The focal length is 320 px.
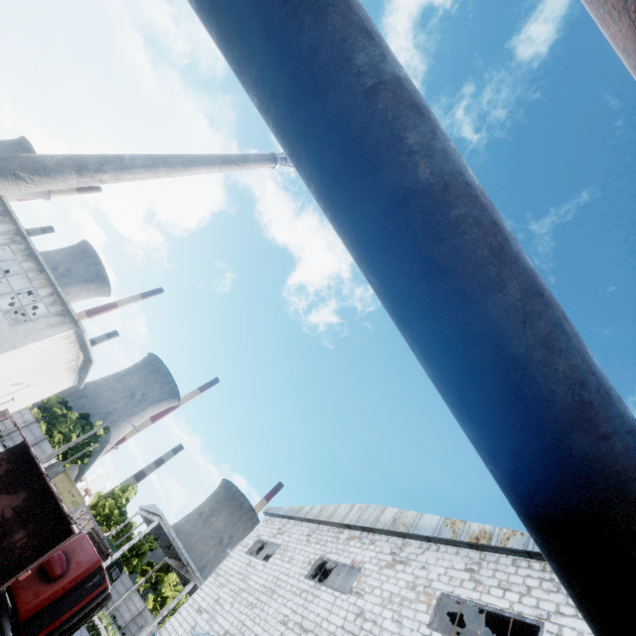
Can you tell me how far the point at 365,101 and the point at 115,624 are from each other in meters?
69.4

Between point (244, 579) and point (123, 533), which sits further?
point (123, 533)

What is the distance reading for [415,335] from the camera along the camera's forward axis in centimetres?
127

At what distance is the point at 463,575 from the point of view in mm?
9570

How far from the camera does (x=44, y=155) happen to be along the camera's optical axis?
3.65 meters

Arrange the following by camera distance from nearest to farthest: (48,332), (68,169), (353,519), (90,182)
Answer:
1. (68,169)
2. (90,182)
3. (353,519)
4. (48,332)

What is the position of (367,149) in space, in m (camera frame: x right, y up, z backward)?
(0.18, 0.60, -1.13)

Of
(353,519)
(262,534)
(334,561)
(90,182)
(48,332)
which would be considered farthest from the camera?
(48,332)

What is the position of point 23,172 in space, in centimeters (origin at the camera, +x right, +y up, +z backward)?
(-322, 159, -347)

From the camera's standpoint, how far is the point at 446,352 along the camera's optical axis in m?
1.20

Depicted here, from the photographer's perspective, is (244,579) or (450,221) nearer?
(450,221)

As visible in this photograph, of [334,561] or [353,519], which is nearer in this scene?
[334,561]

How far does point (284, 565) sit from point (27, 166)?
58.3 feet

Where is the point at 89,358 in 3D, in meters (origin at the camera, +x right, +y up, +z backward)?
(-20.17, -3.56, -28.12)

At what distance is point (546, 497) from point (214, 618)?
63.9 feet

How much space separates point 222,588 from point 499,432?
2101 cm

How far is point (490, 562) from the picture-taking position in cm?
946

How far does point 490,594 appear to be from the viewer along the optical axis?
8656mm

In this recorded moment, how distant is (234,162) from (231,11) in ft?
15.2

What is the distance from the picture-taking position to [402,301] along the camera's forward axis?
125 cm

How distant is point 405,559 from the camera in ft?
37.2

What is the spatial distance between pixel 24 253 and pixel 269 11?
92.3ft

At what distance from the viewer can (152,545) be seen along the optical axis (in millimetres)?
53344
